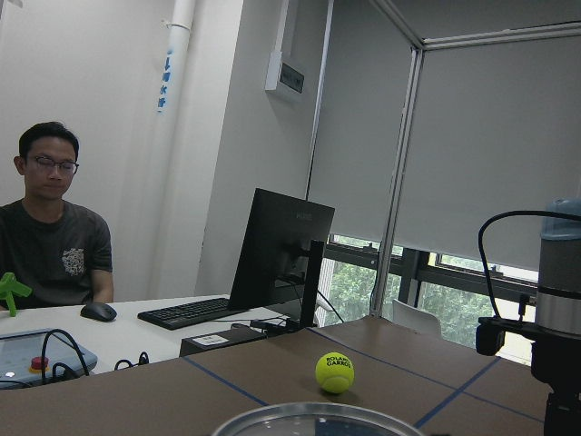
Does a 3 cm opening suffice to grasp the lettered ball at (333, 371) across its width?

no

